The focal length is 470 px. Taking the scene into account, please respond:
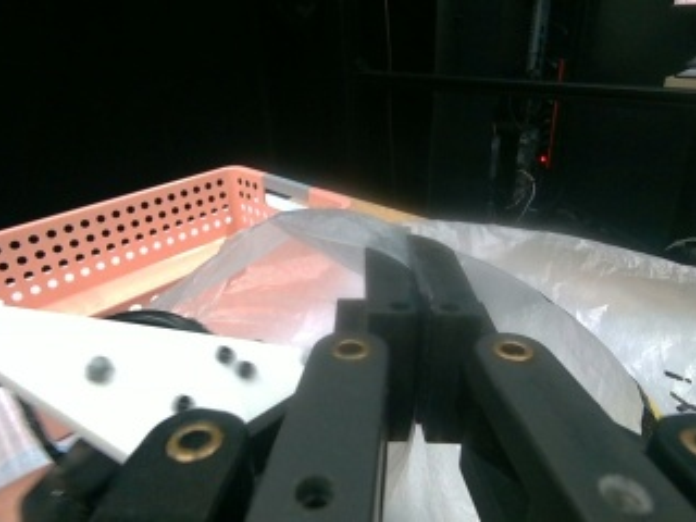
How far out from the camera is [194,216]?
548 mm

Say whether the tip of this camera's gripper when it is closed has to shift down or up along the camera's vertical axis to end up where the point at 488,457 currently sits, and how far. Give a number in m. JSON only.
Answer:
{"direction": "down", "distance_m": 0.021}

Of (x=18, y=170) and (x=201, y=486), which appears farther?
(x=18, y=170)

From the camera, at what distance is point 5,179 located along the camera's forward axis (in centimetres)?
96.0

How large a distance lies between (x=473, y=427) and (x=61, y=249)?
1.614 feet

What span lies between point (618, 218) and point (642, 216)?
89 mm

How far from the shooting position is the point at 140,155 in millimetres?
1151

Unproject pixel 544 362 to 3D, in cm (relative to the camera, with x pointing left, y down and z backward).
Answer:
(-2.9, 1.5, -6.9)

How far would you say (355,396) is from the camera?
2.47 inches

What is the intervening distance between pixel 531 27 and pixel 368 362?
1932 mm

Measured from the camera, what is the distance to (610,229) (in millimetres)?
1714

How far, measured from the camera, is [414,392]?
85mm

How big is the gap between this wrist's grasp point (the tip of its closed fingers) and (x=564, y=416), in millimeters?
57

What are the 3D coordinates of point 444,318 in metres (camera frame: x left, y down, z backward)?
(-0.017, 0.010, -0.080)

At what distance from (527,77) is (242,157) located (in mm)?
1119

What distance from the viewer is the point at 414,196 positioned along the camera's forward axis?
4.990 ft

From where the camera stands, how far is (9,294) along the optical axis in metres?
0.44

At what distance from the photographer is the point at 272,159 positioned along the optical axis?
4.834ft

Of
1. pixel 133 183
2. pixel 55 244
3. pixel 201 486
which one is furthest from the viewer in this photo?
pixel 133 183

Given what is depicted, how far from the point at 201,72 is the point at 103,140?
0.991 ft

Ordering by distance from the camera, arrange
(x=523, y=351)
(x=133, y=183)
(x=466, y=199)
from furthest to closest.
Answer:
(x=466, y=199)
(x=133, y=183)
(x=523, y=351)

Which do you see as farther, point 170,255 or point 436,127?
point 436,127

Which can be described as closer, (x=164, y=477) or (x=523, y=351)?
(x=164, y=477)

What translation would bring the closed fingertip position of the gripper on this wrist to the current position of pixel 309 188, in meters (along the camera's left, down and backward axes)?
(0.051, -0.081, -0.361)

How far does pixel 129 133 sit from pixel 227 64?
327 mm

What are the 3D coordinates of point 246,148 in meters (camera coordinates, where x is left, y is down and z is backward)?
(0.293, -0.326, -1.388)

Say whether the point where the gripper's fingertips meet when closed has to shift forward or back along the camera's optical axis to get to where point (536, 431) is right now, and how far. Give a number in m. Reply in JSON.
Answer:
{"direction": "back", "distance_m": 0.056}
